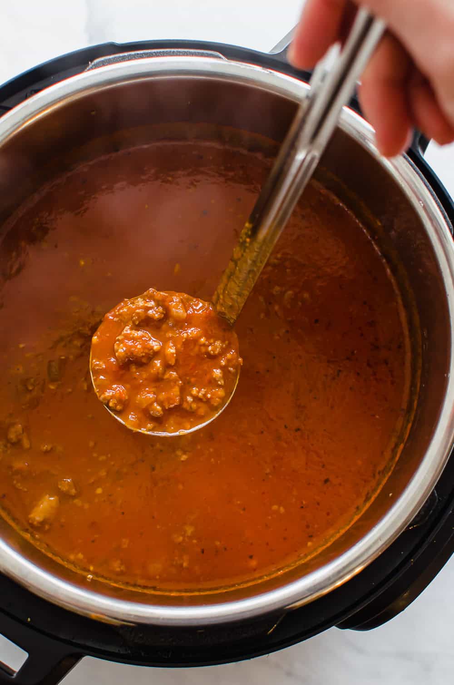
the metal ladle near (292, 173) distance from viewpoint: 34 cm
